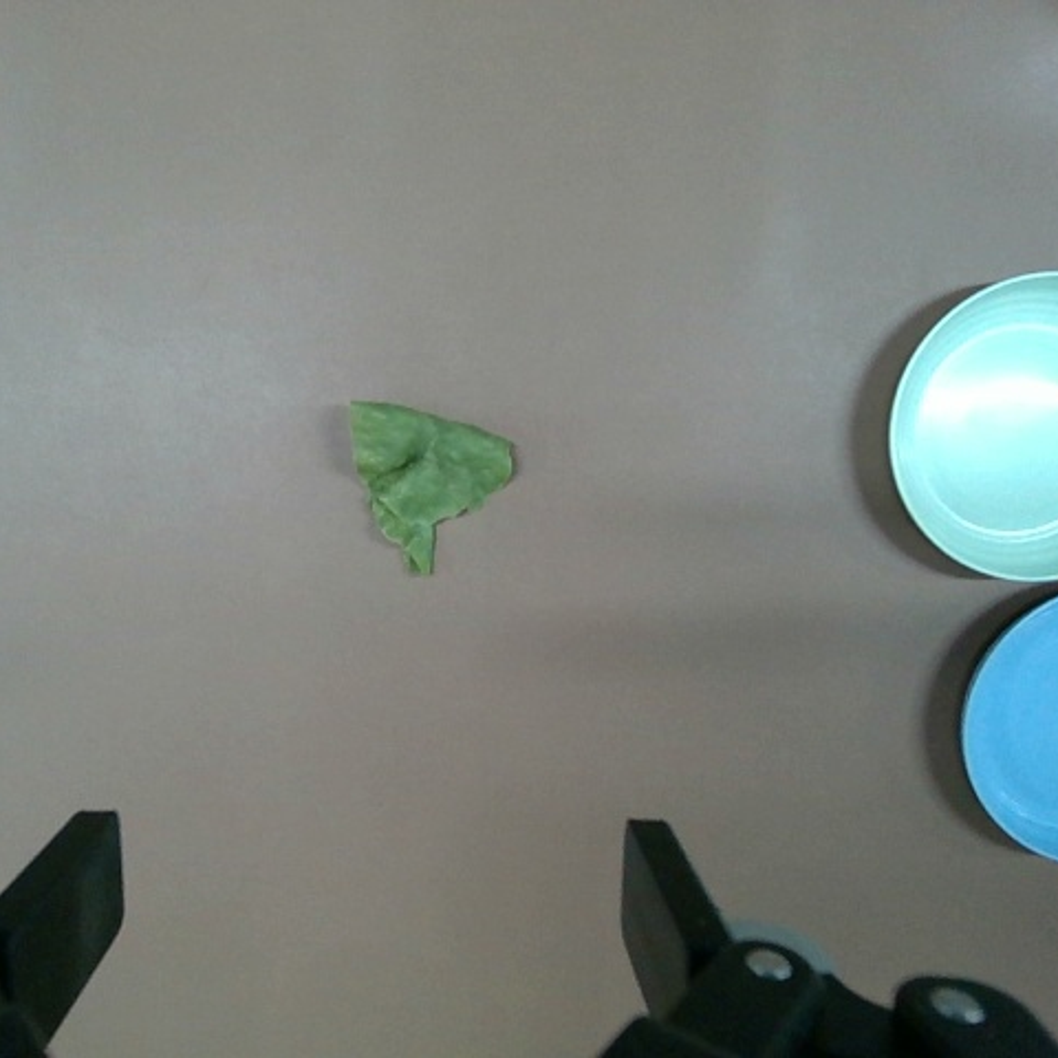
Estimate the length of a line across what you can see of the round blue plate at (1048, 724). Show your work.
Actual size: about 17.7 cm
Edge pixels: (1042, 602), (1042, 856)
Size in pixels = 856 - 602 = 254 px
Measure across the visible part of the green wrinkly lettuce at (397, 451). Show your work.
Actual size: about 10.2 cm
Edge pixels: (349, 410), (466, 510)
Size in pixels = sqrt((466 - 349)^2 + (510 - 410)^2) = 154 px
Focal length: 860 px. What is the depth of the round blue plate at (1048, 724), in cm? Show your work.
Depth = focal length * actual size / size in pixels = 860 * 17.7 / 254 = 59.9 cm
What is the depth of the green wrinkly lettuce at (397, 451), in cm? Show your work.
Depth = focal length * actual size / size in pixels = 860 * 10.2 / 154 = 57.0 cm
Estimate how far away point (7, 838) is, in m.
0.61
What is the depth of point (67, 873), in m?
0.13
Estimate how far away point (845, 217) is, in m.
0.56
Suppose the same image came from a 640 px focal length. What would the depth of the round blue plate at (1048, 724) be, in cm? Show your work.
Depth = focal length * actual size / size in pixels = 640 * 17.7 / 254 = 44.6 cm
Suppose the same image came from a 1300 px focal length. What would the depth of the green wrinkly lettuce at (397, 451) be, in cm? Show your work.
Depth = focal length * actual size / size in pixels = 1300 * 10.2 / 154 = 86.1 cm
